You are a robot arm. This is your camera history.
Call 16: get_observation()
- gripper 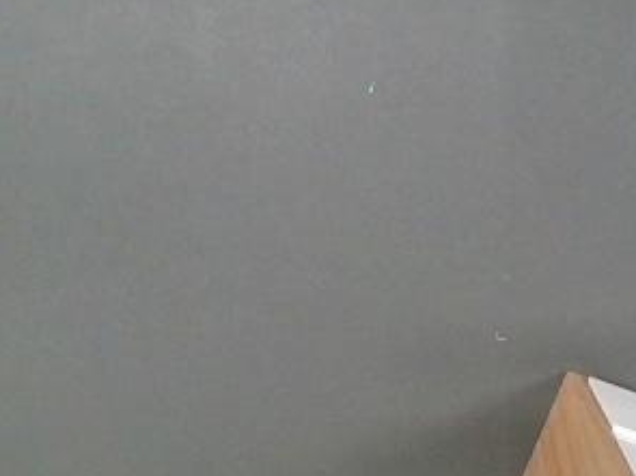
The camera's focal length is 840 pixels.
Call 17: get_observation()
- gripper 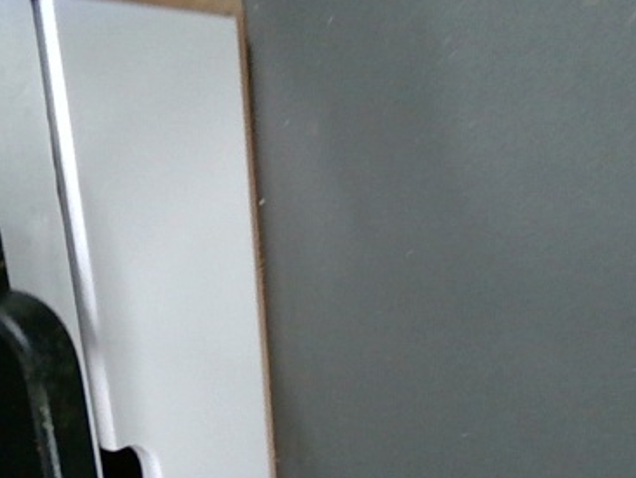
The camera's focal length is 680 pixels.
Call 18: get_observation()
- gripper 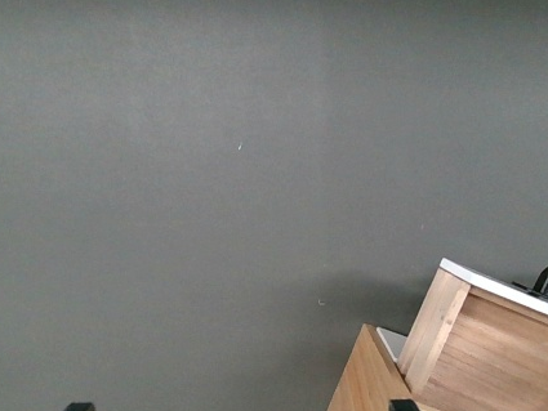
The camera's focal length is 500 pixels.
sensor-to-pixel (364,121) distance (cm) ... 56.6
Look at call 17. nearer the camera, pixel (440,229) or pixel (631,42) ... pixel (631,42)
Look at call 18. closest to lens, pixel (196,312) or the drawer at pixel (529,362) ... drawer at pixel (529,362)
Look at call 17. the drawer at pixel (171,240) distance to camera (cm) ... 23.7
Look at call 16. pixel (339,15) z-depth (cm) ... 59.2
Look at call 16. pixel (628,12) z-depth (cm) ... 56.1
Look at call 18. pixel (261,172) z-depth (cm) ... 57.4
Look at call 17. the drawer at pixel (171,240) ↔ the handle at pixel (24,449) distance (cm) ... 9.8
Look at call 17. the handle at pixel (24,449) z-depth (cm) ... 15.6
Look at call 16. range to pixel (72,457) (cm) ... 67.1
